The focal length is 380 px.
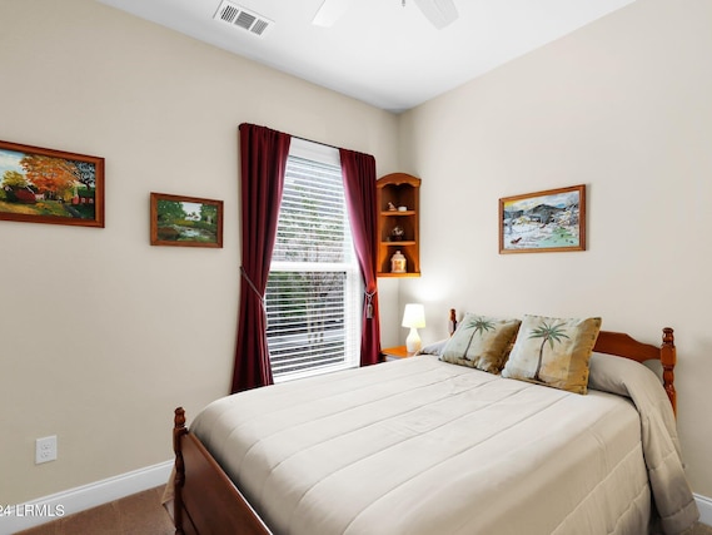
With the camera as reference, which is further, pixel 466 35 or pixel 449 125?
pixel 449 125

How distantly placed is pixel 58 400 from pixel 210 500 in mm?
1325

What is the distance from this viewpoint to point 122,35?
236cm

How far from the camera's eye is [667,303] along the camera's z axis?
2112 millimetres

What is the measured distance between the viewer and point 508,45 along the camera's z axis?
268cm

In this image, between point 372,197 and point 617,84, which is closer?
point 617,84

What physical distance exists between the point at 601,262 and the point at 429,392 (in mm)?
1423

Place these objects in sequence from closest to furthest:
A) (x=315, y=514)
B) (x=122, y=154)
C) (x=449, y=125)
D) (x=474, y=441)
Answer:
1. (x=315, y=514)
2. (x=474, y=441)
3. (x=122, y=154)
4. (x=449, y=125)

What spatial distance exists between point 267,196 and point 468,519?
2.45 m

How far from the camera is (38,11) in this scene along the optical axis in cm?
212

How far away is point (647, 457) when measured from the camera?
1725 millimetres

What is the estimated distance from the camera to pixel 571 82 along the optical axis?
2543mm

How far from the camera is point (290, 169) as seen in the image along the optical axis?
3130 mm

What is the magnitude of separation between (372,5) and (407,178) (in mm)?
1518

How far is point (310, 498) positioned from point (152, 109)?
8.09 ft

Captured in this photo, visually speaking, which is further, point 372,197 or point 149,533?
point 372,197

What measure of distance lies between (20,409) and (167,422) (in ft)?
2.47

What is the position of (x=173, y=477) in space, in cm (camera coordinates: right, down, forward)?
(-87, 100, 182)

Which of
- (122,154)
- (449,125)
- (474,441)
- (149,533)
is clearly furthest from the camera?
(449,125)

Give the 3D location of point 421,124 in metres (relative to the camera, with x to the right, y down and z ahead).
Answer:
(0.63, -1.38, 3.62)

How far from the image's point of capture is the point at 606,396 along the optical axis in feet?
6.21

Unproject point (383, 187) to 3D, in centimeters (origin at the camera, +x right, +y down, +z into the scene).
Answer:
(27, -78, 369)

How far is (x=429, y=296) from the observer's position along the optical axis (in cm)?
352
